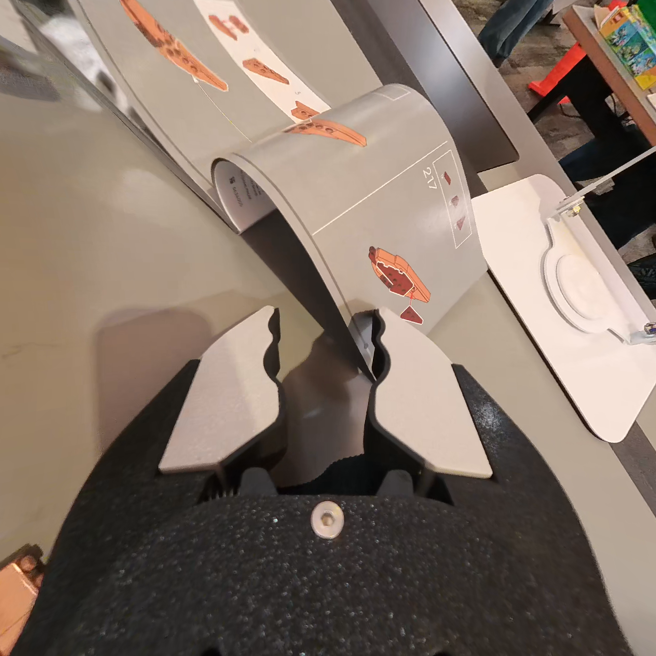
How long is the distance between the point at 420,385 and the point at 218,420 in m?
0.06

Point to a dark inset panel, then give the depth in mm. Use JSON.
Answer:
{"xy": [461, 89], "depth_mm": 285}

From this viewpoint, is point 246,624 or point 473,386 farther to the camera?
point 473,386

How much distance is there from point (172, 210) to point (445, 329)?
0.18 metres

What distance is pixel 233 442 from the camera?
67 millimetres

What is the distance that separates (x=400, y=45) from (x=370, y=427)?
1.197ft

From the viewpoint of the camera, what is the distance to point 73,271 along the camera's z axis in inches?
4.98

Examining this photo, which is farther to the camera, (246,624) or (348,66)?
(348,66)

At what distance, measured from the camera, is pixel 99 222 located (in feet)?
0.45

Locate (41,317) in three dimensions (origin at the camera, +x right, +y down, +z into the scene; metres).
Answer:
(-0.123, -0.004, 0.118)

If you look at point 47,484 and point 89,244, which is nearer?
point 47,484

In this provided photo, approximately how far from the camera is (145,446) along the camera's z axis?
6.5 centimetres

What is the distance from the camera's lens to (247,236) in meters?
0.16

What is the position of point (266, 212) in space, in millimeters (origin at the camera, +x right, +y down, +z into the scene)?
(-37, -69, 163)

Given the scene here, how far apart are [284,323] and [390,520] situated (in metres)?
0.12

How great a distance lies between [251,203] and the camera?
0.510 ft

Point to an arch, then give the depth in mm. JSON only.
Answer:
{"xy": [355, 198], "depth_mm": 131}

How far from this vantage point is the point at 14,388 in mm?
109

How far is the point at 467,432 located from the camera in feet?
0.23
